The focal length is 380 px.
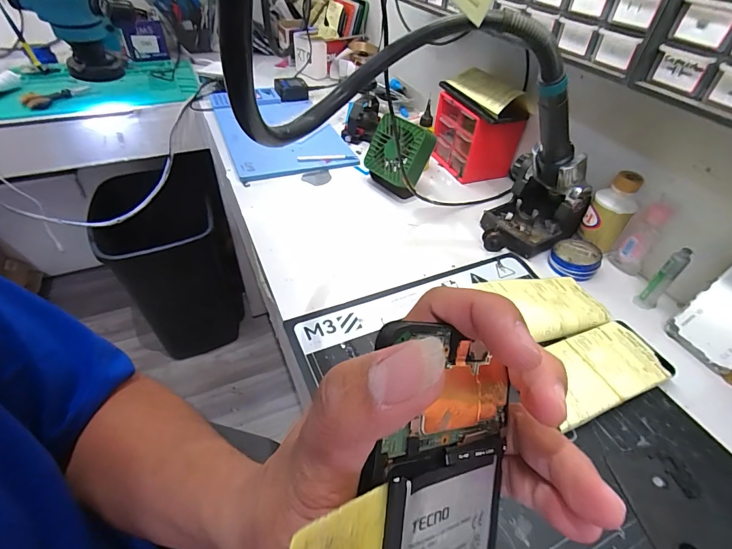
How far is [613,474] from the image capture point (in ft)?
1.102

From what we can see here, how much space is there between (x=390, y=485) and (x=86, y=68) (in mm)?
880

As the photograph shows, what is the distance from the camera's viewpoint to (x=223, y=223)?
1124 millimetres

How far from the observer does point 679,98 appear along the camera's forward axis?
33.7 cm

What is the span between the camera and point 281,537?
0.411ft

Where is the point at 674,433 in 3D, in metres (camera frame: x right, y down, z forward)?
(0.293, 0.151, 0.362)

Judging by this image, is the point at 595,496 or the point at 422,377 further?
the point at 595,496

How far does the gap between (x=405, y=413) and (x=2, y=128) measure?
1004mm

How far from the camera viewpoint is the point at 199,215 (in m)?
1.066

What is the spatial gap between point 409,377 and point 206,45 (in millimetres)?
1287

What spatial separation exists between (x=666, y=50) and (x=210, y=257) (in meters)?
1.164

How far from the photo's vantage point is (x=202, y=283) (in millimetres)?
1261

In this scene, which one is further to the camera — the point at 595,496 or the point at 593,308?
the point at 593,308

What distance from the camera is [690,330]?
431mm

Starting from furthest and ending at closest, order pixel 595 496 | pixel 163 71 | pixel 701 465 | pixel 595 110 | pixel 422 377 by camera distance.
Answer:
pixel 163 71
pixel 595 110
pixel 701 465
pixel 595 496
pixel 422 377

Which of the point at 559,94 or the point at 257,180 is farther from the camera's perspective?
the point at 257,180

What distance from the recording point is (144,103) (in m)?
0.834

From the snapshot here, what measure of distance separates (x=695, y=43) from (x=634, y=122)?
12.00 inches

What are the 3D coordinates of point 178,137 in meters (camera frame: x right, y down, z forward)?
(-0.434, -0.316, 0.881)

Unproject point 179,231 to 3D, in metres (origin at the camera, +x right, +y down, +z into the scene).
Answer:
(-0.528, -0.121, 1.080)

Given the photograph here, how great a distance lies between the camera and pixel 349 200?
65.4cm

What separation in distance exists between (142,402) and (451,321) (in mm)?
241

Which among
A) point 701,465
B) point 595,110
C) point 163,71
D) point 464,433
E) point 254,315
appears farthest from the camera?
point 254,315
